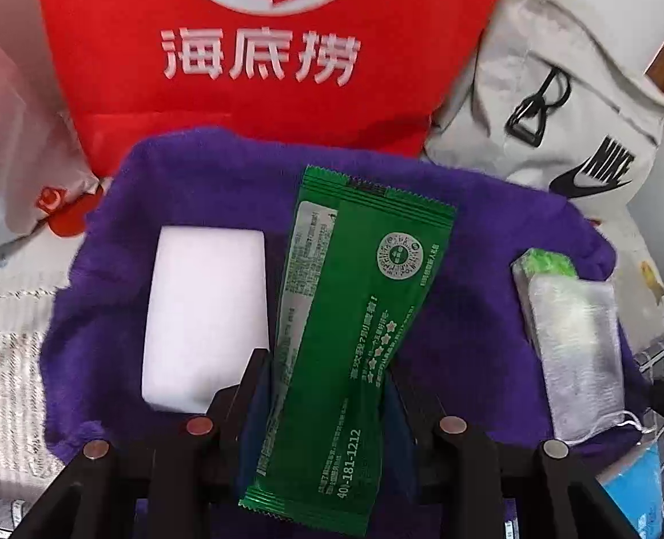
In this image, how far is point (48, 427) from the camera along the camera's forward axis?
9.2 cm

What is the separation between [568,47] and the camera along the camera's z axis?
0.558 ft

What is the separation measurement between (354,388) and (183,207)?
13.7 cm

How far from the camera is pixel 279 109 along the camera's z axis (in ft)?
0.576

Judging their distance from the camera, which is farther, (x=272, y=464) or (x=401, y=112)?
(x=401, y=112)

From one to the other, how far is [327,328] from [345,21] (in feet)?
0.447

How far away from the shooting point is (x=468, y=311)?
0.670ft

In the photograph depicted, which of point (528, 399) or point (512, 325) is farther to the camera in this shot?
point (512, 325)

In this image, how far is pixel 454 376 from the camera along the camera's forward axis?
18.2 cm

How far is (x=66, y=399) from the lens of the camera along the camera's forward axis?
0.098 metres

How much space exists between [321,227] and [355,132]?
123mm

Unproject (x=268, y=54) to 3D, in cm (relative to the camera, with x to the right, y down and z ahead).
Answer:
(-3.0, -10.4, 14.4)

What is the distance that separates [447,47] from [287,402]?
0.600ft

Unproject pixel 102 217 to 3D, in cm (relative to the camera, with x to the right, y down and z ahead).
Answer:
(-11.1, -2.5, 14.2)

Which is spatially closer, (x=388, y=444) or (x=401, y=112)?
(x=388, y=444)

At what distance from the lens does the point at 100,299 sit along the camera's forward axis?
0.395 ft

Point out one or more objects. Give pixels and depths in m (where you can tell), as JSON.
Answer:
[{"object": "long green sachet", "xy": [353, 331], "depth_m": 0.106}, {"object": "red paper bag", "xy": [267, 5], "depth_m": 0.121}, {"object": "small green packet", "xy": [548, 265], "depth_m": 0.210}, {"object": "white sponge block", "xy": [207, 314], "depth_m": 0.134}, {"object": "mesh pouch", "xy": [576, 348]}, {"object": "purple towel", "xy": [473, 274], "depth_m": 0.219}]

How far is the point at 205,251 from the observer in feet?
0.490
